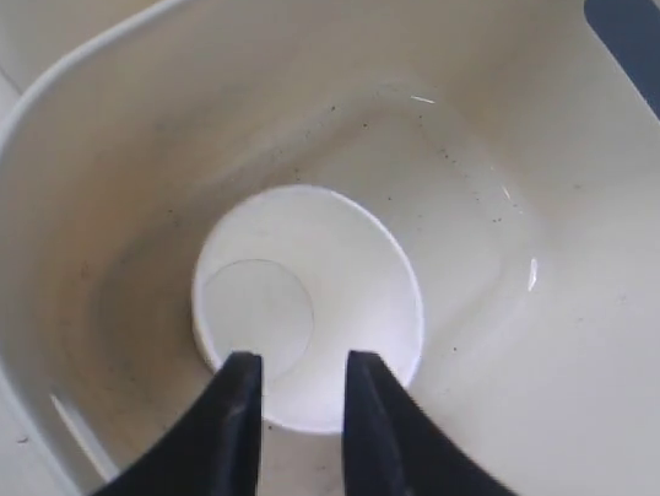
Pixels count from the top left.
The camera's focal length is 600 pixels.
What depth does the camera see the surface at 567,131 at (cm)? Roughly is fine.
Somewhere near 28cm.
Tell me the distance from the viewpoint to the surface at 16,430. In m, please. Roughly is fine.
Depth: 0.22m.
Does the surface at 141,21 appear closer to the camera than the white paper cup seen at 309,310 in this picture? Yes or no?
yes
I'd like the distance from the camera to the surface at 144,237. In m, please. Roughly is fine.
That's 0.25m.
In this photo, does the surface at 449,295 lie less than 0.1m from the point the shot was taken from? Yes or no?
no
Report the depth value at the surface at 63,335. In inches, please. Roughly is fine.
About 9in.
